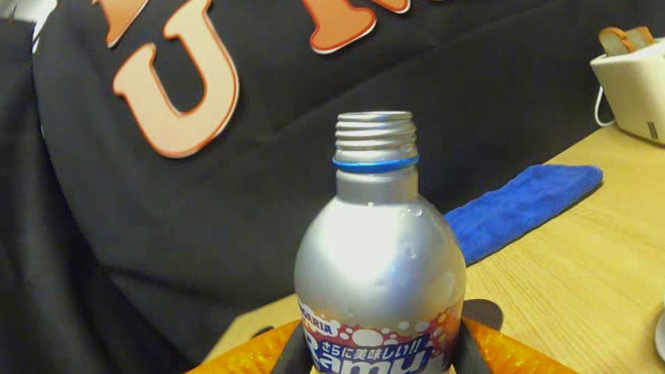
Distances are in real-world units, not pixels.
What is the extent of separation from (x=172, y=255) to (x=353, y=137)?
64.5 centimetres

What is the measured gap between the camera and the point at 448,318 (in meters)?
0.093

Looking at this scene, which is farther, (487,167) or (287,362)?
(487,167)

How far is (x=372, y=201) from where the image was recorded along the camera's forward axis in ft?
0.314

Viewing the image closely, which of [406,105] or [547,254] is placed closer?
[547,254]

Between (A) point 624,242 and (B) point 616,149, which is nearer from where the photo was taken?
(A) point 624,242

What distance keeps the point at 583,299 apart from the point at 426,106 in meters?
0.401

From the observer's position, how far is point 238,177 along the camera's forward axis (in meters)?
0.550

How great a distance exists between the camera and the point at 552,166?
42.9 cm

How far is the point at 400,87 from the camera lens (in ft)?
1.605

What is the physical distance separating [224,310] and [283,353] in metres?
0.623

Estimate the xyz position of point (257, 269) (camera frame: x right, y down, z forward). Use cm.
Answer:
(-14.8, 17.8, 60.3)

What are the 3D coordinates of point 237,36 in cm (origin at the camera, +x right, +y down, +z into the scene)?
(-16.8, -28.5, 48.7)

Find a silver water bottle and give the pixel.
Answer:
(381, 277)

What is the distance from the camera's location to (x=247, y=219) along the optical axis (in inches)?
22.52

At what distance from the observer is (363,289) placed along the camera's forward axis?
0.284ft

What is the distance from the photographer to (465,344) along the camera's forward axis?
0.350 ft

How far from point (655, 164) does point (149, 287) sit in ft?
3.160
